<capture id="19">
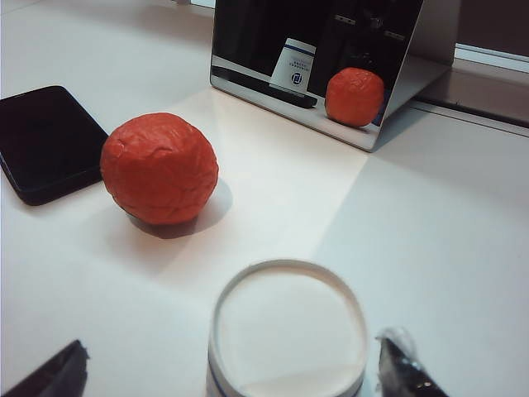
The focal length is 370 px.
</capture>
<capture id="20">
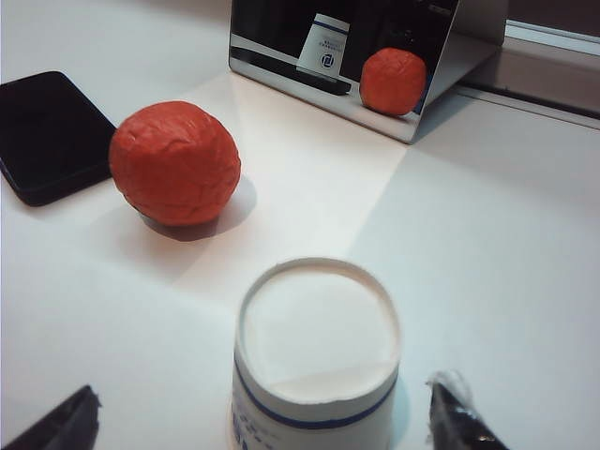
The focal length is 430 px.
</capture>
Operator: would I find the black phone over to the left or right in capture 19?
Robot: Left.
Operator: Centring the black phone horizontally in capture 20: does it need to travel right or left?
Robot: Right.
